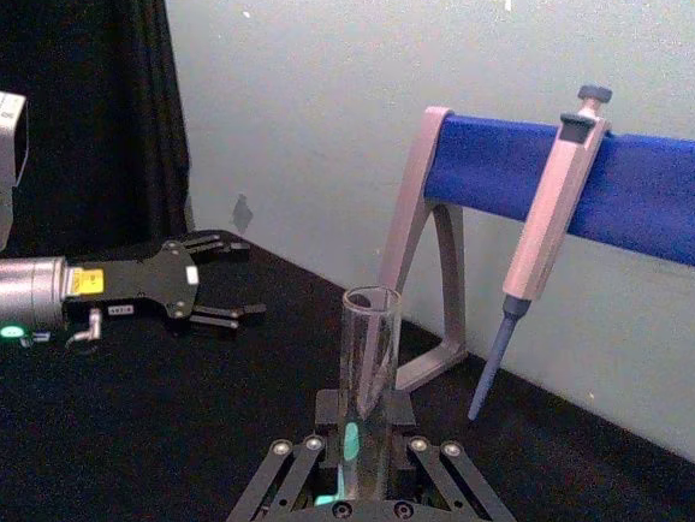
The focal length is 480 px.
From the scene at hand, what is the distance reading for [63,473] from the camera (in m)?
0.366

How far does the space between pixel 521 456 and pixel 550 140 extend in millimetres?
261

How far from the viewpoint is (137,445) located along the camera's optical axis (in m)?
0.395

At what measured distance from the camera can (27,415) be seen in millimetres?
424

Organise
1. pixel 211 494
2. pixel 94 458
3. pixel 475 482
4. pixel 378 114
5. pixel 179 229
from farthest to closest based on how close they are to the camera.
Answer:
pixel 179 229, pixel 378 114, pixel 94 458, pixel 211 494, pixel 475 482

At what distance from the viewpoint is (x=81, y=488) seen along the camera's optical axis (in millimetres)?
353

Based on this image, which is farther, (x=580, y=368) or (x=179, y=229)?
(x=179, y=229)

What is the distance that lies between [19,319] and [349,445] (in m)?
0.303

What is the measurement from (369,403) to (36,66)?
2.986ft

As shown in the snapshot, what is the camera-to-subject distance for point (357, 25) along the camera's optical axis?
0.561 m

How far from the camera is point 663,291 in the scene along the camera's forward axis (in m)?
0.394

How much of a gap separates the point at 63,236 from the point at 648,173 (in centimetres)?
93.8

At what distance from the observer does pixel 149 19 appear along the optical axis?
2.813ft

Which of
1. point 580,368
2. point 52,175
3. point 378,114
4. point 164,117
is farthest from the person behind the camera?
point 164,117

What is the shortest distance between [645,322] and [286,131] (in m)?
0.525

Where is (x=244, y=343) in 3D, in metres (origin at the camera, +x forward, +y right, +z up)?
(0.545, -0.118, -0.095)

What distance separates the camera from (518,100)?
44.5 centimetres

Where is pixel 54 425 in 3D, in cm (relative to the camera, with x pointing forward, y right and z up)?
(41.4, -25.9, -14.5)

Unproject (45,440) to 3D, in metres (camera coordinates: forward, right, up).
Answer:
(0.396, -0.256, -0.152)

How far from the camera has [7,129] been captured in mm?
249

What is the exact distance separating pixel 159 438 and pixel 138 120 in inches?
27.24

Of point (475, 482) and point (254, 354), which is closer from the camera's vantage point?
point (475, 482)

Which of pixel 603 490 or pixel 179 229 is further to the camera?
pixel 179 229
